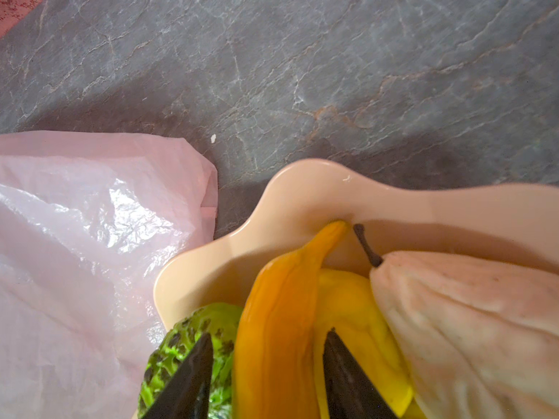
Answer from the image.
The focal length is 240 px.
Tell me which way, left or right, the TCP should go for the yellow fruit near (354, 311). My answer: right.
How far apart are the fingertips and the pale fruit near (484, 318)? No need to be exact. I estimate 3 in.
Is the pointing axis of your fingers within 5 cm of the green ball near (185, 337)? yes
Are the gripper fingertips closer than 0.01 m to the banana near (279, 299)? no
